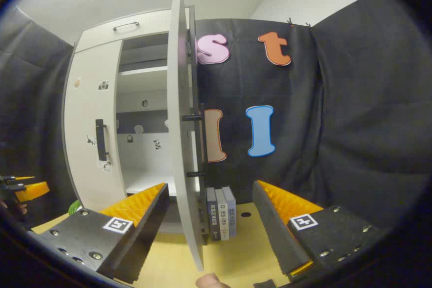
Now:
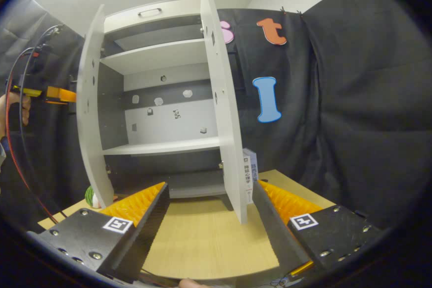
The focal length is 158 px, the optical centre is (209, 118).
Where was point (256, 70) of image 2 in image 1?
[251, 95]
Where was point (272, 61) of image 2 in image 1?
[271, 85]
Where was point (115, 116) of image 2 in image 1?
hidden
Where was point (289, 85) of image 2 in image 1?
[288, 114]
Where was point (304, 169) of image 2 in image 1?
hidden
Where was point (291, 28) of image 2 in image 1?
[298, 45]
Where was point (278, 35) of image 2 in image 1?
[281, 53]
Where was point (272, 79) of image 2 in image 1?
[269, 108]
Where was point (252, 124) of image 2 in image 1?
[240, 158]
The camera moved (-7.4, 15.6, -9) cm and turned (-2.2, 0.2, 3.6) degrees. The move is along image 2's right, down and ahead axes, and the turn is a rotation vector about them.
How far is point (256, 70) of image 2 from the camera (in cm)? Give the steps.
Same point in image 1: (251, 95)
Lens distortion: too large to triangulate
Depth by eye ≈ 89.1 cm
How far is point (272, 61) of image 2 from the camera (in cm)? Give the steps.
Same point in image 1: (271, 85)
Lens distortion: too large to triangulate
Depth by eye ≈ 89.4 cm
